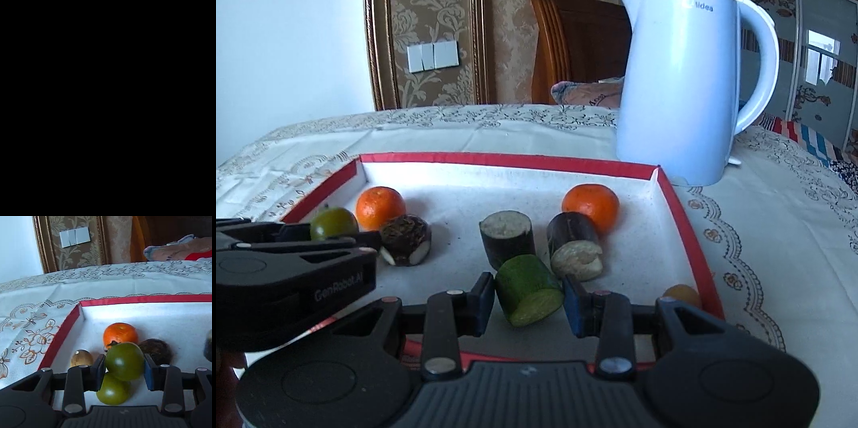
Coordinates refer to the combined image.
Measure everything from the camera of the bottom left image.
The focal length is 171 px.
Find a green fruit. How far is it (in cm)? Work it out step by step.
Position in the image: (124, 361)
Edges: (123, 342), (126, 381)
Size in the image = √((126 - 123)² + (381 - 342)²) = 39 px
Actual size ≈ 3.2 cm
Distance = focal length · actual size / size in the image = 171 · 3.2 / 39 = 14.0 cm
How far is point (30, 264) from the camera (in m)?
0.77
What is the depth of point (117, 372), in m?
0.13
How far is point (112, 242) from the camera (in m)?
1.07
